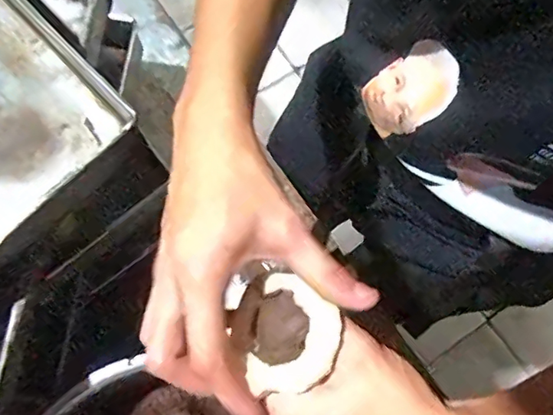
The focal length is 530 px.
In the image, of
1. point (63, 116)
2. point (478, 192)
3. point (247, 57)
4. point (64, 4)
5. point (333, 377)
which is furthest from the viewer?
point (64, 4)

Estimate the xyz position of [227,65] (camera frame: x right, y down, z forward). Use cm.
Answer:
(-3.0, -8.7, 32.6)

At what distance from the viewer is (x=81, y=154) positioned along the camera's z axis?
47.6cm

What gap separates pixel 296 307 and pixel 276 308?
0.046 ft

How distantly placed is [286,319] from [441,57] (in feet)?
0.606

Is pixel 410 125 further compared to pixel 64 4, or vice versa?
pixel 64 4

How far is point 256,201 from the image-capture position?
0.972 feet

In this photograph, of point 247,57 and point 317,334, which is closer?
point 317,334

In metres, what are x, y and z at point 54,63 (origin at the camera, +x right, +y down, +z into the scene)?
(-0.209, -0.136, 0.503)

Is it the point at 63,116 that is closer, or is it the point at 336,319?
the point at 336,319

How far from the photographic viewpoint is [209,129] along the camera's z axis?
1.042 ft

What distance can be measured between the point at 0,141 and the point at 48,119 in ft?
0.149

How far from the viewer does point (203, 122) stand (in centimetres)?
32.1

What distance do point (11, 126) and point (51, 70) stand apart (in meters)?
0.066

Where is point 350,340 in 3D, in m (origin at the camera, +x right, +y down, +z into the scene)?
(0.041, 0.075, 0.299)

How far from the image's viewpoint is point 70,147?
47.7 centimetres

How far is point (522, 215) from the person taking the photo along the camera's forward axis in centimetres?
37.5

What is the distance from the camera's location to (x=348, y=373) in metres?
0.296

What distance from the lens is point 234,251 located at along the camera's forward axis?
289 mm

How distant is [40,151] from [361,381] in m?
0.347

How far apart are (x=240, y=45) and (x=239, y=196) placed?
99mm

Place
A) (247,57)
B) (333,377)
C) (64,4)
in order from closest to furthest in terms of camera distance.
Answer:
(333,377) < (247,57) < (64,4)

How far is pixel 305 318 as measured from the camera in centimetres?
30.0
